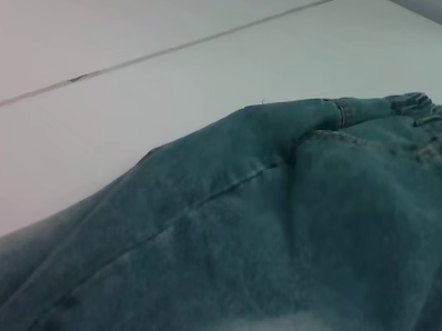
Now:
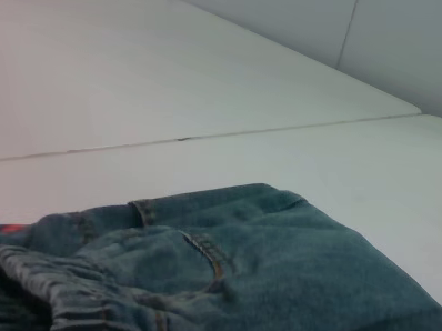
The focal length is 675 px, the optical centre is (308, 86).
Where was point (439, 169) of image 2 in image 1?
[379, 74]
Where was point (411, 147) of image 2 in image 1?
[347, 45]
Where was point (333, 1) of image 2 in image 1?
out of view
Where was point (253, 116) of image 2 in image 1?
[165, 25]
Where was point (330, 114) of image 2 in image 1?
[255, 9]
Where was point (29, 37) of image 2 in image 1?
out of view
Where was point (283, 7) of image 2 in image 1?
out of view
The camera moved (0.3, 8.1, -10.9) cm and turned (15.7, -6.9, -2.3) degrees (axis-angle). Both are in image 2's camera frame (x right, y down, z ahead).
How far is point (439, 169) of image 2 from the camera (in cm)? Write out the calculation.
Same point in image 1: (379, 74)
Lens distortion: small
With the camera's turn undone = (379, 74) rotated by (-15.7, 6.9, 2.3) degrees = (464, 270)
Parallax in y = 270 − 169 = 101 px
Pixels from centre = 270 − 86 = 184 px
Depth = (focal length × move down − pixels from centre × move ahead) / parallax = (675 × 8.1 − 184 × (-10.9)) / 101 = (5467.5 − (-2005.6)) / 101 = 7473.1 / 101 = 74.0 cm
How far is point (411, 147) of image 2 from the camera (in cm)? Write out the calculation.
Same point in image 1: (347, 45)
Lens distortion: small
With the camera's turn undone = (347, 45) rotated by (-15.7, 6.9, 2.3) degrees = (430, 237)
Parallax in y = 237 − 147 = 90 px
Pixels from centre = 237 − 86 = 151 px
Depth = (focal length × move down − pixels from centre × move ahead) / parallax = (675 × 8.1 − 151 × (-10.9)) / 90 = (5467.5 − (-1645.9)) / 90 = 7113.4 / 90 = 79.0 cm
